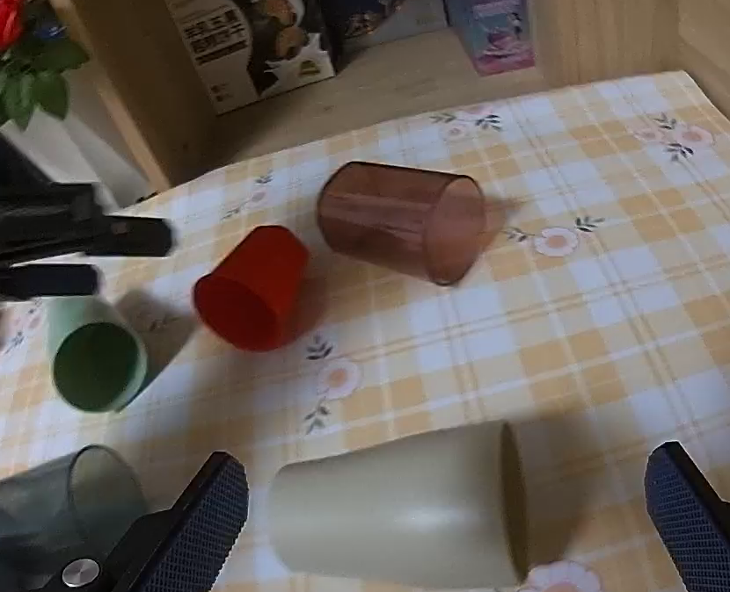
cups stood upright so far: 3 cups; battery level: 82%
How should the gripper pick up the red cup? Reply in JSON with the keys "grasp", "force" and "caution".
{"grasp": "close the fingers around the sides of the cup", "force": "gentle", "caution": "it is lying on its side and could roll"}

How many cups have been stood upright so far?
So far, 3 cups have been stood upright.

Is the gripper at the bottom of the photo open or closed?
The gripper is open.

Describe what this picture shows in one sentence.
Several plastic cups in different colours lie on their sides on a checked, flowered tablecloth, with parts of black grippers in view and boxes on a wooden shelf behind.

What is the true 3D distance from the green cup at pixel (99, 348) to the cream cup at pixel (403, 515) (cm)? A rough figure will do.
29 centimeters

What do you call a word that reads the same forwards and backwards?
A palindrome

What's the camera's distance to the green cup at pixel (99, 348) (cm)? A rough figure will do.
Depth: 38 centimeters.

